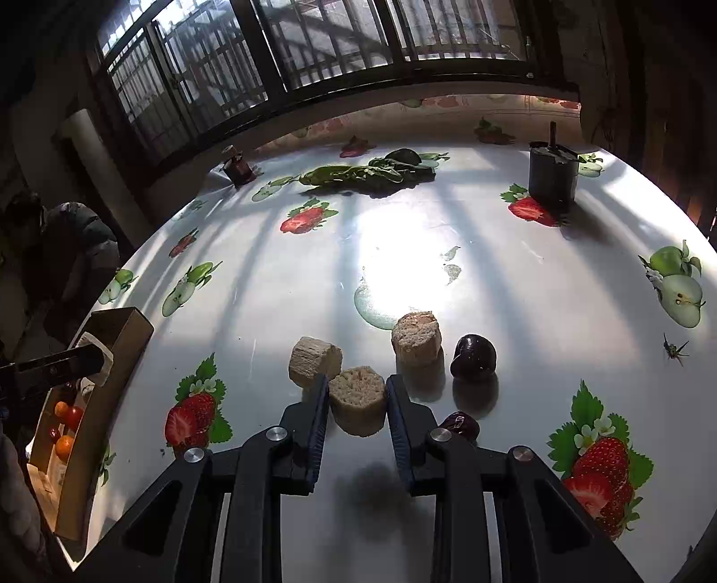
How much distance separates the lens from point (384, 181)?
31.2 centimetres

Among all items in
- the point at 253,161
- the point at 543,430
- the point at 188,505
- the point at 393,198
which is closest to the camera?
the point at 188,505

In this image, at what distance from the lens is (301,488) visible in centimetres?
6.4

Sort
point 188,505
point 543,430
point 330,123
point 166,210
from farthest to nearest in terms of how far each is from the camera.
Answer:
point 166,210 > point 330,123 > point 543,430 > point 188,505

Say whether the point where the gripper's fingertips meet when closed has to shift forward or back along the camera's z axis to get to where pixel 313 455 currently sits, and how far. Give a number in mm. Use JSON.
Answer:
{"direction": "back", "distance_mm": 54}

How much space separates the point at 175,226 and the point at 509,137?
702 mm

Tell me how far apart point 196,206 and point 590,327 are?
0.724 m

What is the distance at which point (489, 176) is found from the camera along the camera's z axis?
0.945 ft

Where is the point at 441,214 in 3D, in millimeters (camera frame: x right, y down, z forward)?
(86, -95, 253)

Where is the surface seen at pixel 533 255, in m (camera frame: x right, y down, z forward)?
(0.145, -0.044, 0.186)

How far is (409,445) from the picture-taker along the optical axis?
76 mm

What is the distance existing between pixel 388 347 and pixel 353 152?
1.440ft

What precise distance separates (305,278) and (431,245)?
11.3 cm

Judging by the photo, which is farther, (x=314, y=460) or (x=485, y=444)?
(x=485, y=444)

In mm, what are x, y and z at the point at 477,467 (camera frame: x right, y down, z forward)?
(35, 44, 62)

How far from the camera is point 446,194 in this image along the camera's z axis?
0.277 meters

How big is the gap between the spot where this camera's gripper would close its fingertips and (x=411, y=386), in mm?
37

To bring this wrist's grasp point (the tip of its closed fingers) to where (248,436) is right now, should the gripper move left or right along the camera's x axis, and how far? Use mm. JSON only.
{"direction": "left", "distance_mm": 68}

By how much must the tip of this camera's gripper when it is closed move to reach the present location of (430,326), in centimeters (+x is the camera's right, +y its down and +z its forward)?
(4.1, -2.7, 1.7)

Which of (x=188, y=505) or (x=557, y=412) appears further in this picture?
(x=557, y=412)

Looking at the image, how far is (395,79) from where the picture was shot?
830 millimetres

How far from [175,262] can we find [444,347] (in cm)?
41.6

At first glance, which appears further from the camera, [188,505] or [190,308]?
[190,308]

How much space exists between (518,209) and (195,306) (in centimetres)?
35.4

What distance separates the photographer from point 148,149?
4.563ft

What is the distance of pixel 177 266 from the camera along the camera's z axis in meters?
0.359

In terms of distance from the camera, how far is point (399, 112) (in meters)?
0.429
